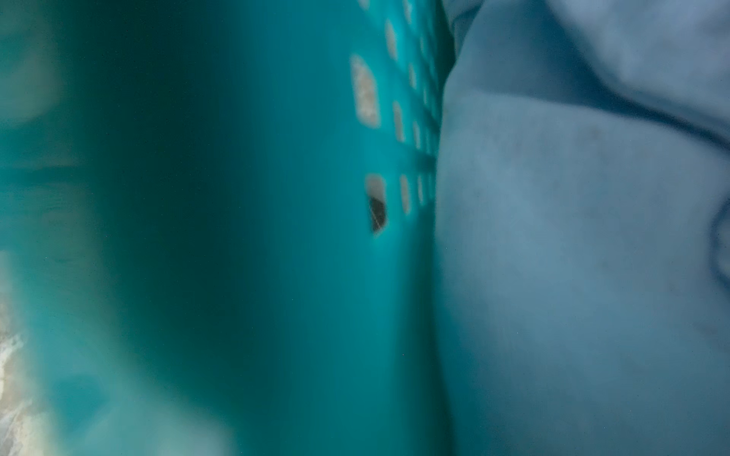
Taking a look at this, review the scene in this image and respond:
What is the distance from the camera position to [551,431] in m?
0.06

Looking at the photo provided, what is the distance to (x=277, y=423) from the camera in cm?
6.8

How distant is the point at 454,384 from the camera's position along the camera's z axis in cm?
8.0

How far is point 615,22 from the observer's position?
62 mm

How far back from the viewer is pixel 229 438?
0.06 metres

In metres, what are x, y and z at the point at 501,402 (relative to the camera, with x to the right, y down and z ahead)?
(0.034, 0.044, 0.068)

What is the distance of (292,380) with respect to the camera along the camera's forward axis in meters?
0.07

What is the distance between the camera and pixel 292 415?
0.07 meters

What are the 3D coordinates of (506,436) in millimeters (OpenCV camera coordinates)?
(33, 48, 62)

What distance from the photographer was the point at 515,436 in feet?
0.20

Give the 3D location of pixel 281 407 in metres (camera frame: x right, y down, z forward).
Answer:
(-0.024, 0.047, 0.069)

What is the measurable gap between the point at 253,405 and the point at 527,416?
71mm

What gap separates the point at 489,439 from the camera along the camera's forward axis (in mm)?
68
